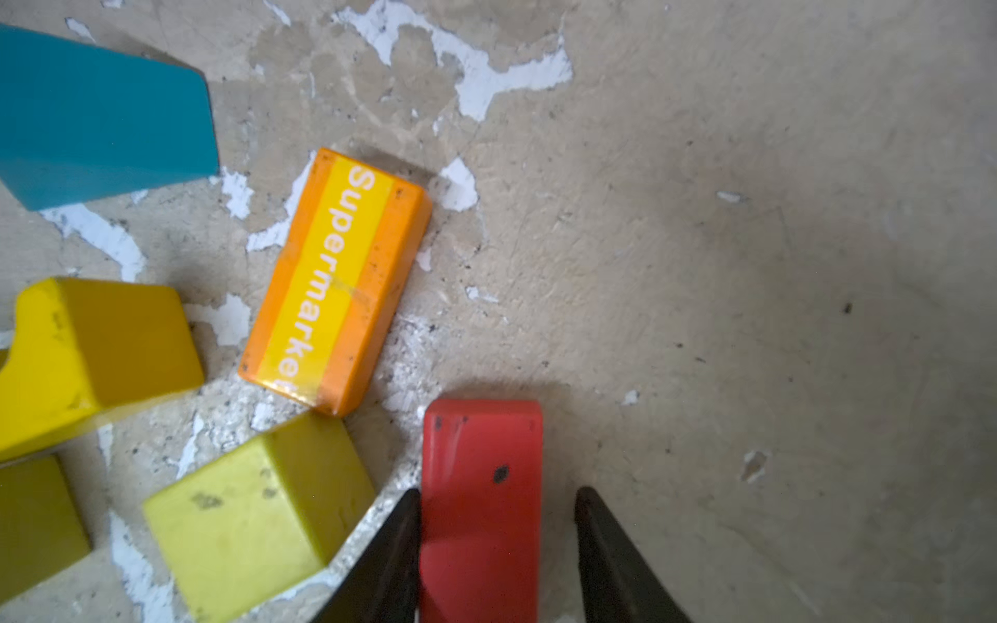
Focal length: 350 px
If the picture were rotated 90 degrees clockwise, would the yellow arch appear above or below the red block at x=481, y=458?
above

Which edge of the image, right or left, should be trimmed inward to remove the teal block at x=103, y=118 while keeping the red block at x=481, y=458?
left

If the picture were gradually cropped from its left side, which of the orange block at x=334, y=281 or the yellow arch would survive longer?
the orange block

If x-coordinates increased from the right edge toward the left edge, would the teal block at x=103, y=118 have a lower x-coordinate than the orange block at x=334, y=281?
no

